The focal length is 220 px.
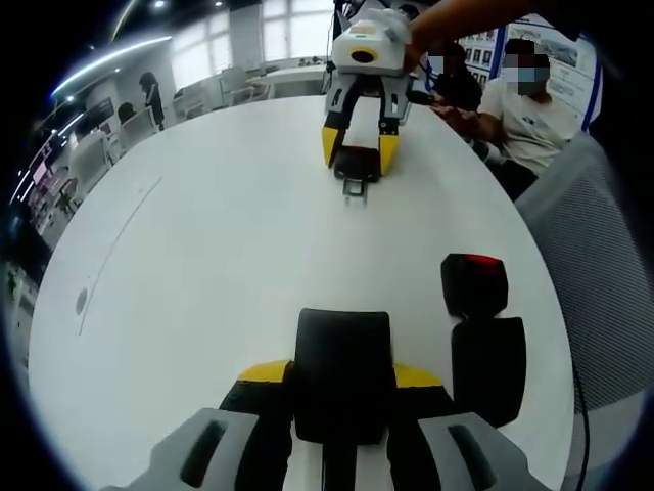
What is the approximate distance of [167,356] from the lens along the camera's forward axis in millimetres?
115

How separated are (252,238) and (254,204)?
0.160 ft

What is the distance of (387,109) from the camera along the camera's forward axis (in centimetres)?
19.6

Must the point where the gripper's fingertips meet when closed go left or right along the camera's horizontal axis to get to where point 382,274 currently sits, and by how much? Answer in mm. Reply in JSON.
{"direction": "right", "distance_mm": 31}

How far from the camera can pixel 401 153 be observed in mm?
279

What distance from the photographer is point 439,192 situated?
0.743 feet

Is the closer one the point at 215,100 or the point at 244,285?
the point at 244,285

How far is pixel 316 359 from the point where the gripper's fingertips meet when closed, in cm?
2.7

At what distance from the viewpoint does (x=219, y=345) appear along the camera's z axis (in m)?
0.13

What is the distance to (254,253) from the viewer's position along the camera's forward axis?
0.17 meters

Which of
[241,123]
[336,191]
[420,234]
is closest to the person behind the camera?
[420,234]

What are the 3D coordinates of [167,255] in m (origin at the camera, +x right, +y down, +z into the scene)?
(-0.171, -0.008, 0.168)

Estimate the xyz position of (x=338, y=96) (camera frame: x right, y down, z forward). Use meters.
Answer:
(0.002, -0.202, 0.207)

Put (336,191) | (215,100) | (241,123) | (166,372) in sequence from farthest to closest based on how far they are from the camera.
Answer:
(215,100), (241,123), (336,191), (166,372)

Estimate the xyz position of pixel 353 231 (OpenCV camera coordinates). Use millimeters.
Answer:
(14, -27, 186)

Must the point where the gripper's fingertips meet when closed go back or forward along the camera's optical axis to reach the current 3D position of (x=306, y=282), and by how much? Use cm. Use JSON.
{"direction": "forward", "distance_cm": 4.1}

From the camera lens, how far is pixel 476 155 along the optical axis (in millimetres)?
312

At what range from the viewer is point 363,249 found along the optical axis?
175 millimetres

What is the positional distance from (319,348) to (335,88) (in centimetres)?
27.5

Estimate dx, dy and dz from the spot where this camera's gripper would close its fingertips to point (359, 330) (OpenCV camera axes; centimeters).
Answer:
(0.7, -2.5, -1.1)

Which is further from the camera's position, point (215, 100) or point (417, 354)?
point (215, 100)

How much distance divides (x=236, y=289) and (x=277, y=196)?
109 millimetres

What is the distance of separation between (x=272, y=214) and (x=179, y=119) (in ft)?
14.92

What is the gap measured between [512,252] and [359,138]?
27.4cm

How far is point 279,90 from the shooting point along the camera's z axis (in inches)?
65.37

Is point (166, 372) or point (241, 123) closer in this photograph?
point (166, 372)

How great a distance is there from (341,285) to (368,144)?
24.2 centimetres
